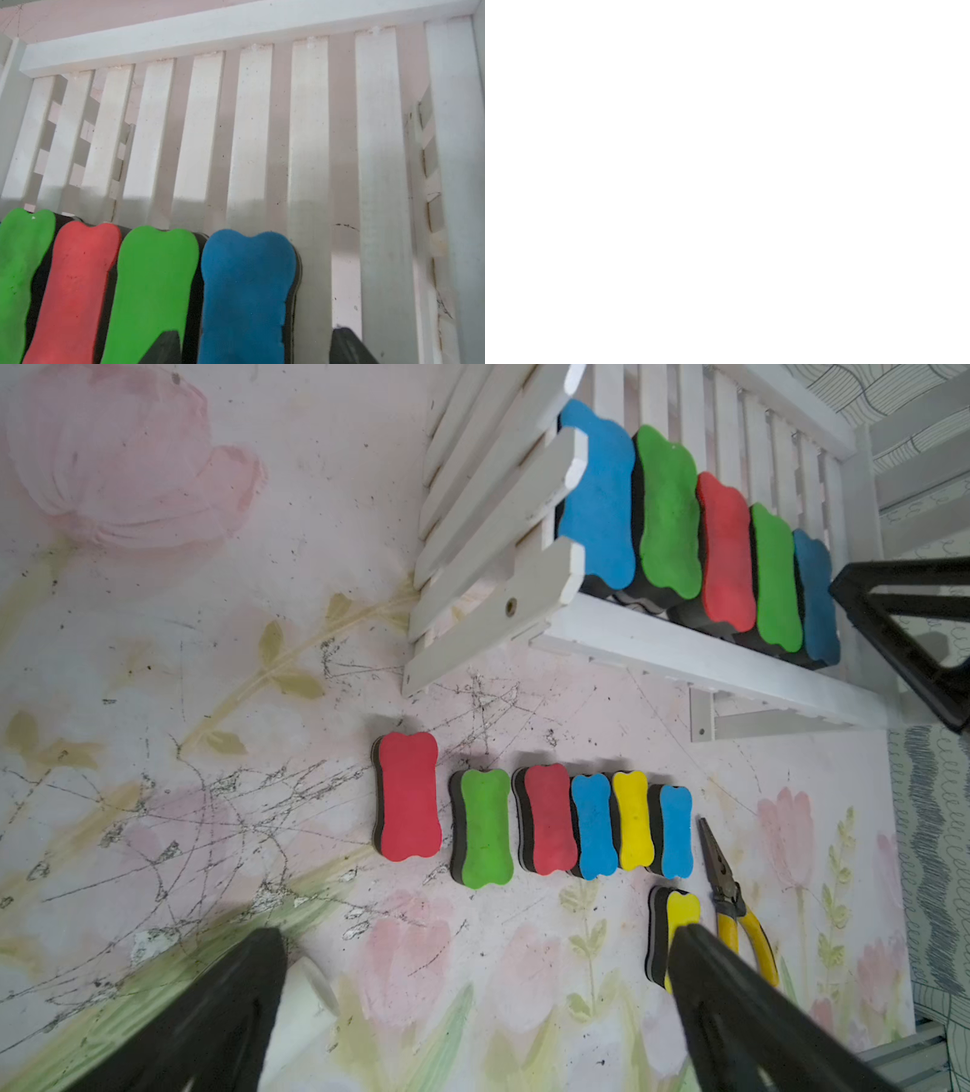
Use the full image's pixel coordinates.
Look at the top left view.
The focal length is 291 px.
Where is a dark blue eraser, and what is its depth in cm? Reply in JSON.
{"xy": [246, 284], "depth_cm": 11.0}
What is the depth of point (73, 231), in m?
0.139
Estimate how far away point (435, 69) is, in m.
0.133
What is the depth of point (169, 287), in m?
0.118
